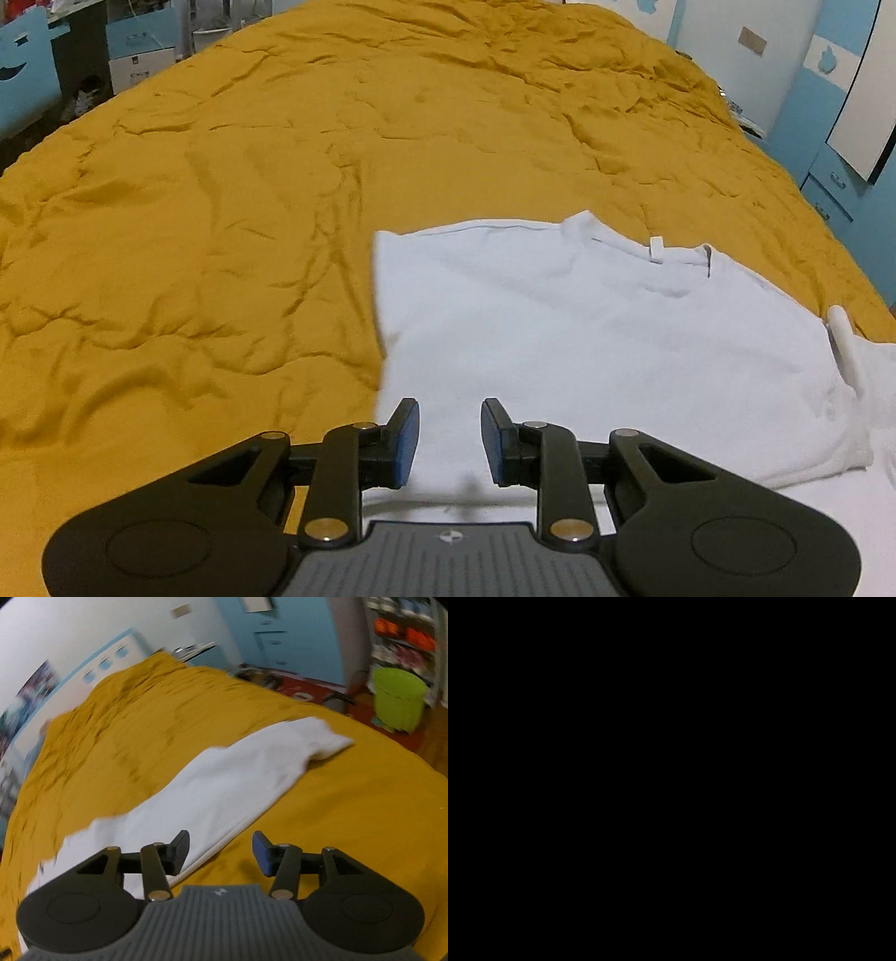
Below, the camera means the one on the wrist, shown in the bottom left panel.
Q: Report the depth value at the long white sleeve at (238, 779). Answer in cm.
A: Roughly 26 centimeters from the viewpoint.
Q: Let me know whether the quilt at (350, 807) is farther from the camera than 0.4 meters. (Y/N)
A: N
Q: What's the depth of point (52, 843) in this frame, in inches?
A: The depth is 17 inches.
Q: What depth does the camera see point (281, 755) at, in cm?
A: Somewhere near 25 centimeters.
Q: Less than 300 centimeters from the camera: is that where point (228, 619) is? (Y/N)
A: Y
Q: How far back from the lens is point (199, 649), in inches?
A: Around 53 inches.
